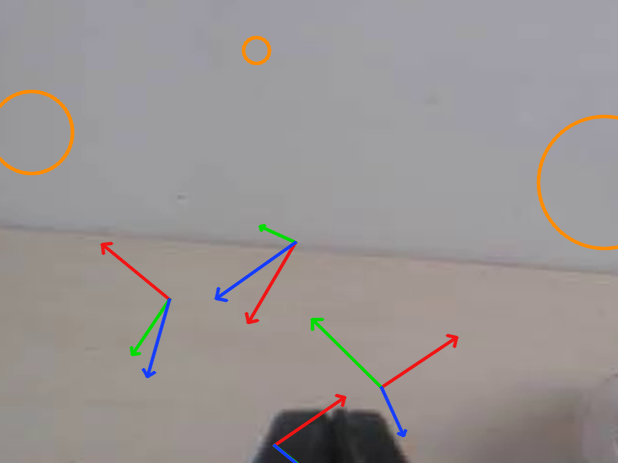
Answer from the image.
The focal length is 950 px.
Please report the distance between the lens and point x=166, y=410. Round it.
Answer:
~20 inches
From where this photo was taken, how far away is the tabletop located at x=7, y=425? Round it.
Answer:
~19 inches
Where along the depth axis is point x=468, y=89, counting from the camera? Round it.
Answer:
~26 inches
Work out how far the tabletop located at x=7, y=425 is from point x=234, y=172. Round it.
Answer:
~11 inches
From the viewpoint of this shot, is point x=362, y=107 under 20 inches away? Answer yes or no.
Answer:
no
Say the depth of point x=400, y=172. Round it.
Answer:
~27 inches
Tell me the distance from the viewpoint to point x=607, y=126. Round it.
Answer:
~27 inches
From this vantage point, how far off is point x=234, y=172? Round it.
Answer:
~27 inches
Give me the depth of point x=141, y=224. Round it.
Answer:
~28 inches
